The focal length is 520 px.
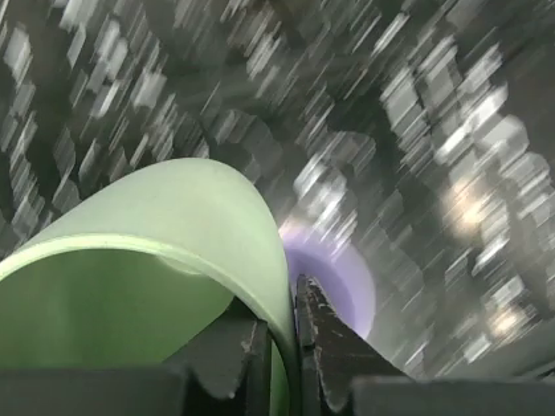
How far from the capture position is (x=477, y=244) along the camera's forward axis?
439mm

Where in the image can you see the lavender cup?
(339, 273)

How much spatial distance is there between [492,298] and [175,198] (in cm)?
38.1

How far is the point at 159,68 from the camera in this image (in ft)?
1.363

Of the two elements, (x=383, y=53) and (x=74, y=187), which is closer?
(x=74, y=187)

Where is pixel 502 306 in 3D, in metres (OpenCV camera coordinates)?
(0.195, 0.086, 0.439)

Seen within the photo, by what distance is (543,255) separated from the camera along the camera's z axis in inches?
17.56

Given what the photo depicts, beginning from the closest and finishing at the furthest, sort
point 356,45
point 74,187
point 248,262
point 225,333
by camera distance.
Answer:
1. point 225,333
2. point 248,262
3. point 74,187
4. point 356,45

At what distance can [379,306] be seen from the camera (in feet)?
1.397

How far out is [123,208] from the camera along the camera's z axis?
0.120m

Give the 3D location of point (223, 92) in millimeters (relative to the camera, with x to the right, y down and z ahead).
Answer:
(-44, -94, 420)

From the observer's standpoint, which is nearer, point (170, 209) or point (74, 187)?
point (170, 209)

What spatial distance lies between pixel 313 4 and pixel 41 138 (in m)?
0.244

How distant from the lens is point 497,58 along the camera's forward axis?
45.1 cm

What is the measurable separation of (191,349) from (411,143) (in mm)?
381

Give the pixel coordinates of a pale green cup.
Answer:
[135,233]

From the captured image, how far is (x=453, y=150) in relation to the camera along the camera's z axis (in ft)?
1.447

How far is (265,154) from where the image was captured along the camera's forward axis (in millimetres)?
422

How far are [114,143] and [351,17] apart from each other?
0.222 m
